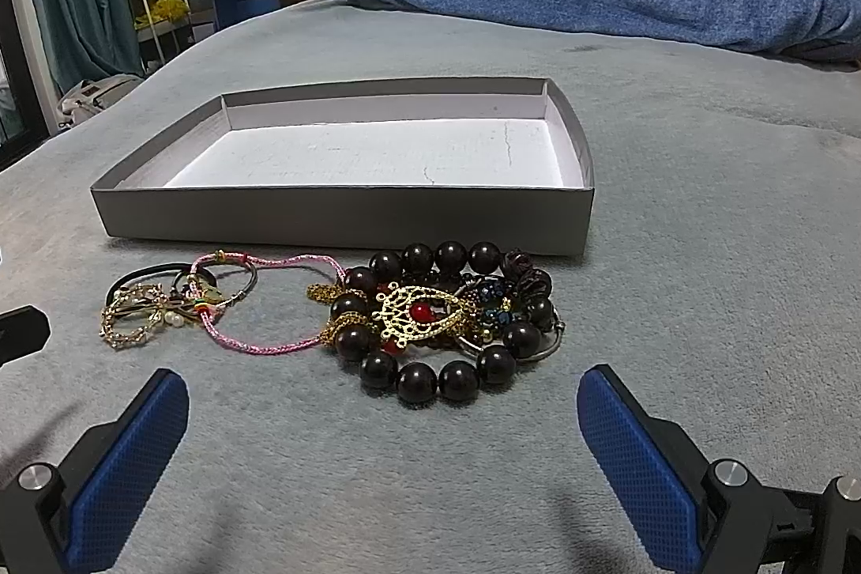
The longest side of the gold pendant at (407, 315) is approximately 1.4 in.
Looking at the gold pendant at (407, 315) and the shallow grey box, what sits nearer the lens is the gold pendant.
